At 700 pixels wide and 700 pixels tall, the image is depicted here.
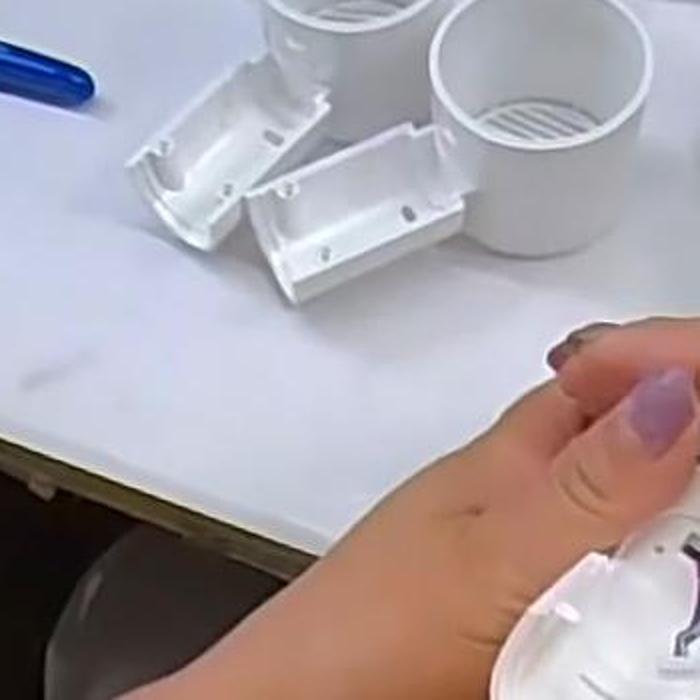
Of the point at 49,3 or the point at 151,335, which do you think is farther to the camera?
the point at 49,3

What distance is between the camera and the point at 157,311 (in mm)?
381

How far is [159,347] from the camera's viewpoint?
1.228 ft

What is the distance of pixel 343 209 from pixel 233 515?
0.319 feet

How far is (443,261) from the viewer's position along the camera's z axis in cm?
38.4

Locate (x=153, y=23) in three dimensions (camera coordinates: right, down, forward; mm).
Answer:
(-64, -106, 435)

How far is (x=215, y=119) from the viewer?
1.294 ft

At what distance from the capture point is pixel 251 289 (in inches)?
15.13

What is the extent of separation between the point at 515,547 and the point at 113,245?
0.187 m

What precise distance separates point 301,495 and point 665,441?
5.36 inches

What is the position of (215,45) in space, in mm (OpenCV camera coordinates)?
(-44, -98, 430)

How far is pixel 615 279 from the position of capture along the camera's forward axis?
0.376 m

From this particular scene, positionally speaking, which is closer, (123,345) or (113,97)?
(123,345)

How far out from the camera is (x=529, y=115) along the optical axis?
0.405 m

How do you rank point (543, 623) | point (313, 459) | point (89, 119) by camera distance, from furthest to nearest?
point (89, 119), point (313, 459), point (543, 623)

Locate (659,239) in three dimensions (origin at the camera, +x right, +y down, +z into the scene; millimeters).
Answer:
(90, -32, 378)

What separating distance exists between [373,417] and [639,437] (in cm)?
13.2

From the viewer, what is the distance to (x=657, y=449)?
0.240m

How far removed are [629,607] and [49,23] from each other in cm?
29.1

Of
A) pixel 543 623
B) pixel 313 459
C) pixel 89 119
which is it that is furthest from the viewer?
pixel 89 119

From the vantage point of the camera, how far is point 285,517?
0.350 metres

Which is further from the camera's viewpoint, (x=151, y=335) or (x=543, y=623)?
(x=151, y=335)

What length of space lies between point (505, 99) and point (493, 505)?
0.568ft
